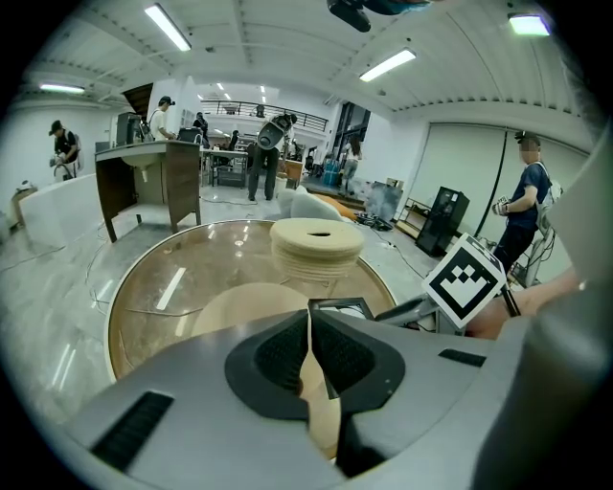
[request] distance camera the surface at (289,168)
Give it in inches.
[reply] About 116.9 in.
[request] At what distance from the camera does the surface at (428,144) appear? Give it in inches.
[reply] About 92.8 in.
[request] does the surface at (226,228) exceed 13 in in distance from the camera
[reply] Yep.
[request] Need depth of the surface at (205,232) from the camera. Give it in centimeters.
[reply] About 39.7 cm.
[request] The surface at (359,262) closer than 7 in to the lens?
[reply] Nope.
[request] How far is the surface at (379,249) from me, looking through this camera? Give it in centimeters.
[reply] About 172.7 cm.
